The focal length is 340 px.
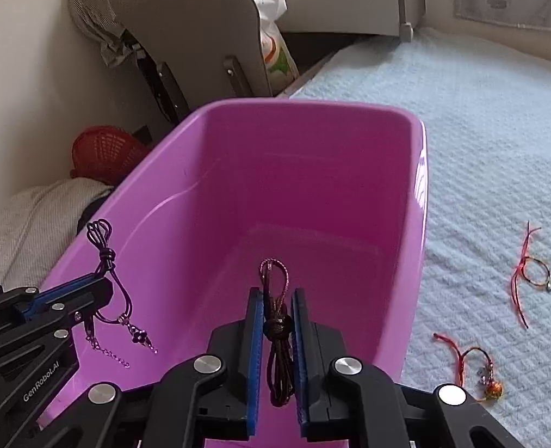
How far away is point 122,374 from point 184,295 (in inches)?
4.76

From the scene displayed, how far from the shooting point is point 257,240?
1.499ft

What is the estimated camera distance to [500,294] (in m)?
0.332

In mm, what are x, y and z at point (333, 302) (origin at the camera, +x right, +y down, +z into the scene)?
(67, 90, 374)

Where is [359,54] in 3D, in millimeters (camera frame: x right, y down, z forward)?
(241, -486, 849)

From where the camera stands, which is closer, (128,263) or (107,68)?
(128,263)

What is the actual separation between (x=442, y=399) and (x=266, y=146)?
13.58 inches

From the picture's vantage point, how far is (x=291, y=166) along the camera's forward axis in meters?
0.385

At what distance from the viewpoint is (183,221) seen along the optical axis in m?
0.359

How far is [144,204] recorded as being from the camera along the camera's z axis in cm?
30.5

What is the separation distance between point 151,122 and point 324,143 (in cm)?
119.7

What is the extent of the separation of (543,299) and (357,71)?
67.6 cm

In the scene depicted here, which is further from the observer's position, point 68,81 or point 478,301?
point 68,81

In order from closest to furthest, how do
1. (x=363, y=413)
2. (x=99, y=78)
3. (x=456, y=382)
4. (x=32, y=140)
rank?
(x=363, y=413) < (x=456, y=382) < (x=32, y=140) < (x=99, y=78)

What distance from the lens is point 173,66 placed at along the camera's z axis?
0.865m

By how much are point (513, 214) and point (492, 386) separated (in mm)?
266

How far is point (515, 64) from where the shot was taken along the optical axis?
74.6 centimetres

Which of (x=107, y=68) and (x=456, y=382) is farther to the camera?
(x=107, y=68)

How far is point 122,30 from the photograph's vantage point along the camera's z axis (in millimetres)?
878

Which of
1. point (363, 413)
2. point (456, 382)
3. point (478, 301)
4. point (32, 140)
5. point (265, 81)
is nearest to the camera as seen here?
point (363, 413)

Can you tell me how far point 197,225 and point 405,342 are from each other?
0.285 metres

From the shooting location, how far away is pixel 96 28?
885 millimetres

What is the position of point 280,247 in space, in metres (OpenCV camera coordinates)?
(0.006, 0.032, 0.442)
